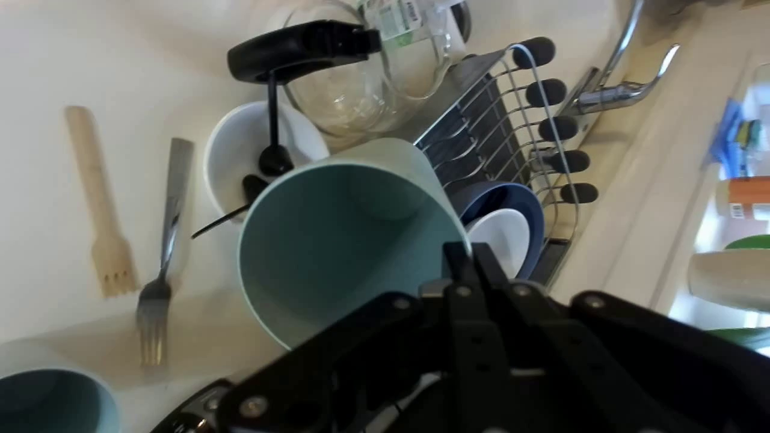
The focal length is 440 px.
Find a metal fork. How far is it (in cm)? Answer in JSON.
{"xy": [156, 292], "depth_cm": 39.2}
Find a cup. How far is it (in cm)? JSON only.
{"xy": [322, 271], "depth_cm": 21.2}
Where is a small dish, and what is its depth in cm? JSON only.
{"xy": [239, 139], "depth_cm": 41.9}
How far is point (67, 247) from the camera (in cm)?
34.9
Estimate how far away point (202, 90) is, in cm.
41.0
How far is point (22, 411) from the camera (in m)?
0.333
